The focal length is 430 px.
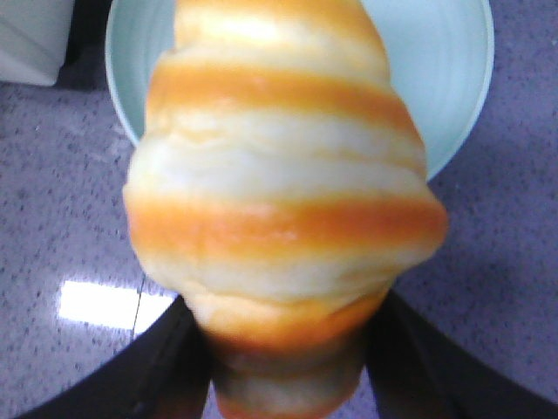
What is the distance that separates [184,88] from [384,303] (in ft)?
0.214

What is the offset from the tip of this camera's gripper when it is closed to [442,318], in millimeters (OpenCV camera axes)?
(86, 31, 114)

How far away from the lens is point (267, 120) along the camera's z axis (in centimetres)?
8.9

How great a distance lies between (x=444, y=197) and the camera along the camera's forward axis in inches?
9.37

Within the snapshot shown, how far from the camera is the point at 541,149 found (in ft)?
0.784

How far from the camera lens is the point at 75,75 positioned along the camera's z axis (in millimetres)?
256

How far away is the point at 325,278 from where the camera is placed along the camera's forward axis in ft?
0.287

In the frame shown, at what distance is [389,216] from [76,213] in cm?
20.7

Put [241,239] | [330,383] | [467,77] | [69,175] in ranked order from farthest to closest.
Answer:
1. [69,175]
2. [467,77]
3. [330,383]
4. [241,239]

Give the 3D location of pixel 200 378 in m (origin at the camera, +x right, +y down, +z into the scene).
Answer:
(-0.018, 0.042, 0.102)

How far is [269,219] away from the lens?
0.084m

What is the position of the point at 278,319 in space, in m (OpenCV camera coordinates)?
(0.000, 0.026, 0.093)

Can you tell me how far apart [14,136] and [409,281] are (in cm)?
24.0

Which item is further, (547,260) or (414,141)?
(547,260)

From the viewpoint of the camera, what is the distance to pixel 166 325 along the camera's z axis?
0.298 feet

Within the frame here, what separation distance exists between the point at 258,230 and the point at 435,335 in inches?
1.60

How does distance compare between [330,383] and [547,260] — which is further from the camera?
[547,260]

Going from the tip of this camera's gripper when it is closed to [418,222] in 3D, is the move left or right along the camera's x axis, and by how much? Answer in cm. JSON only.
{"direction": "right", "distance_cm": 2.9}

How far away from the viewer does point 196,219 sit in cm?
8.5

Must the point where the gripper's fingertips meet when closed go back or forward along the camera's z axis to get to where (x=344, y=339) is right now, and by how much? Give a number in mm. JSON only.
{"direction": "back", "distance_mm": 17}

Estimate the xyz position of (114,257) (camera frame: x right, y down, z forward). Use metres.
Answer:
(-0.091, 0.032, 0.243)

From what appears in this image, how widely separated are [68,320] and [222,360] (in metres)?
0.173

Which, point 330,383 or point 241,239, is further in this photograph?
point 330,383

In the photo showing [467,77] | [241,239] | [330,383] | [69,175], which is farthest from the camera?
[69,175]

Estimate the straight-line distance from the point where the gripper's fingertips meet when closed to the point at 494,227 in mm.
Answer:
166

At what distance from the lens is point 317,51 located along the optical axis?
3.79 inches
